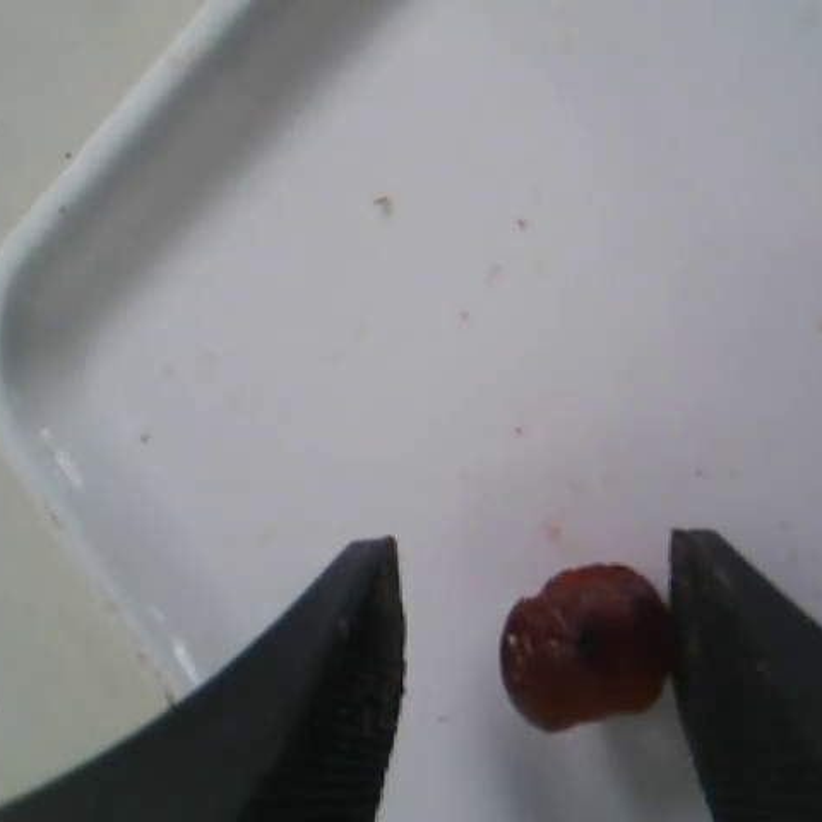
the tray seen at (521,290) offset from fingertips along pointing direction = 26 mm
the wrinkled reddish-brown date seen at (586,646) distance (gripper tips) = 17 mm
